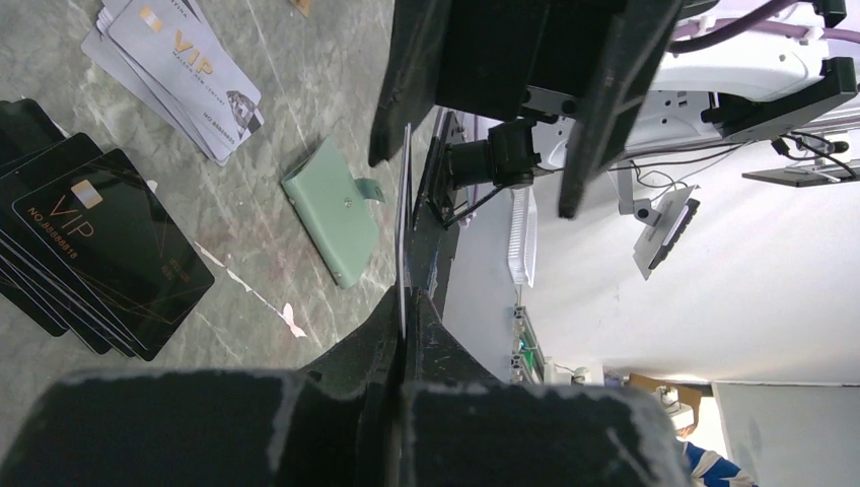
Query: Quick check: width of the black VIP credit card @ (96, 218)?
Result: 5 centimetres.
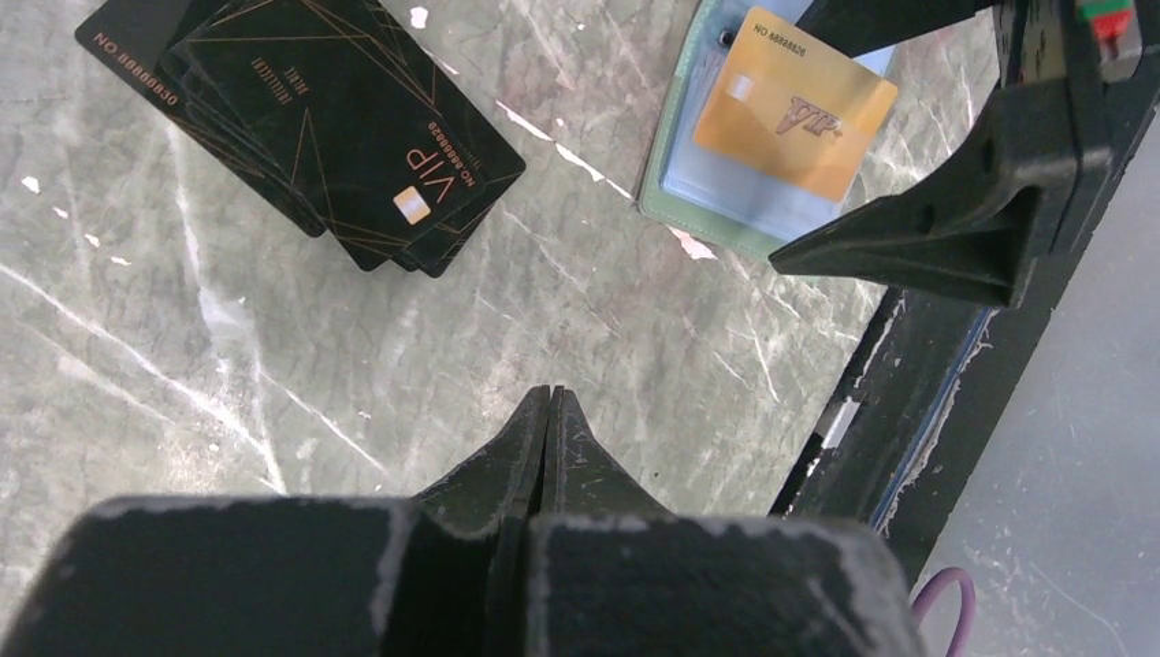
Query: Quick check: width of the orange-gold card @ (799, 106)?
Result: 5 centimetres.
